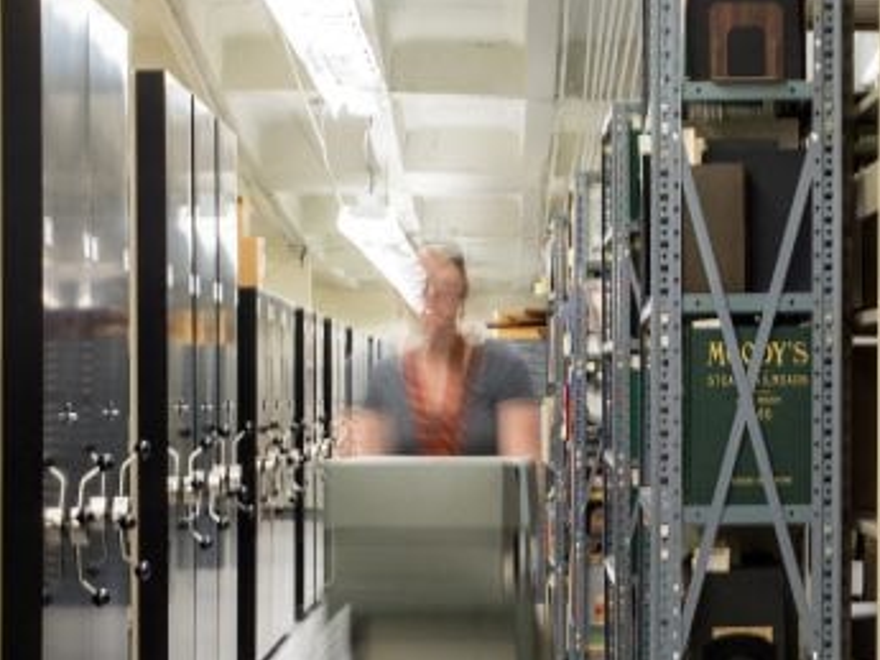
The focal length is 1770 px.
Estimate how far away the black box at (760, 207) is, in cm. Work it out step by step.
Edge pixels: (742, 140), (762, 291)
Actual span ≈ 32.3 cm
Span in the image = √((762 − 742)² + (291 − 140)²) = 152 px
Depth = focal length × actual span / span in the image = 1770 × 32.3 / 152 = 376.1 cm
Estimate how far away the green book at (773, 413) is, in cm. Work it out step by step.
Edge pixels: (747, 323), (747, 504)
Actual span ≈ 38.2 cm
Span in the image = 504 − 323 = 181 px
Depth = focal length × actual span / span in the image = 1770 × 38.2 / 181 = 373.6 cm
